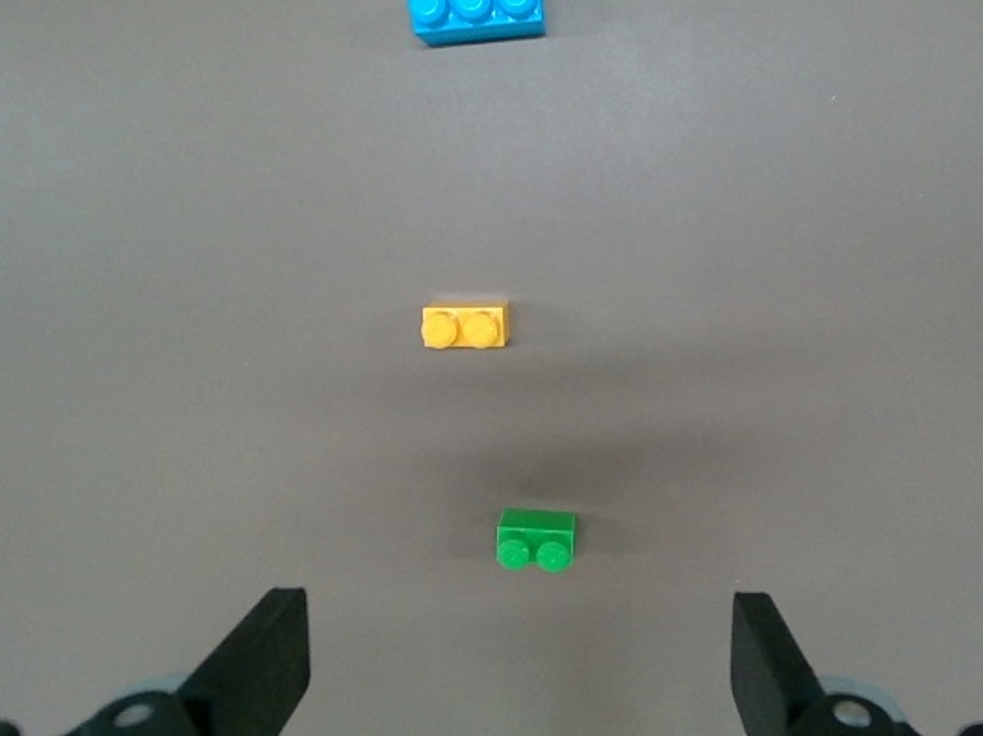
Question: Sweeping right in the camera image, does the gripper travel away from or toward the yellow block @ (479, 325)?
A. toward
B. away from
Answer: B

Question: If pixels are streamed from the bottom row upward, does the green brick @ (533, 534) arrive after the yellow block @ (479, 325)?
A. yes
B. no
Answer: B

